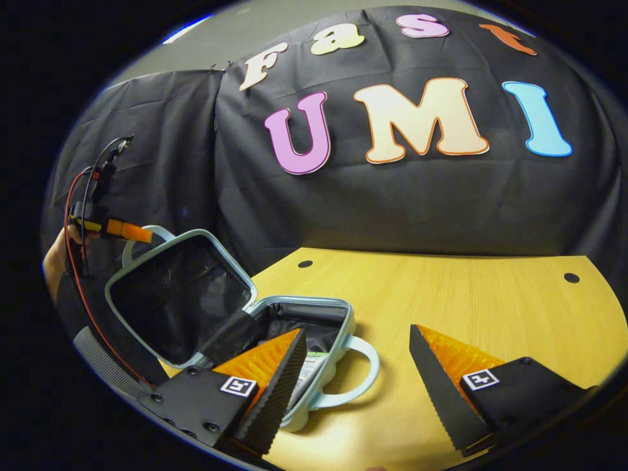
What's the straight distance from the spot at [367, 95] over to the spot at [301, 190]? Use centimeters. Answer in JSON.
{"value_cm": 44.5}
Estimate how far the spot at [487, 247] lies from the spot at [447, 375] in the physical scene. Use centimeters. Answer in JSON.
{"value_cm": 61.5}
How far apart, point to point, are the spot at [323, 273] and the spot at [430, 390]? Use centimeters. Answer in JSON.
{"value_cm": 58.0}
